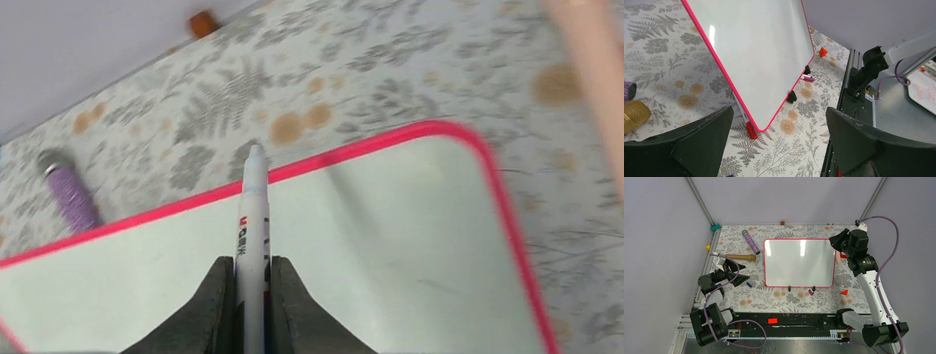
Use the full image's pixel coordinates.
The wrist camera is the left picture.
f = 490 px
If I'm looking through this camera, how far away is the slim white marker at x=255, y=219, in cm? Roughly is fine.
Approximately 14 cm.
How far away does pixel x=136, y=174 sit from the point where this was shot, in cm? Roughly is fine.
That's 65 cm.
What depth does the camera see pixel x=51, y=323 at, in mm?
Estimated at 372 mm.
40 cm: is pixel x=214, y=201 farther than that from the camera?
No.
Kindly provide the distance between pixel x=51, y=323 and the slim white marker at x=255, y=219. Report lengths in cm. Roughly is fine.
I'd say 32 cm.
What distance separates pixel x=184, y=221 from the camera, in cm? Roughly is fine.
The camera is 28 cm from pixel x=184, y=221.
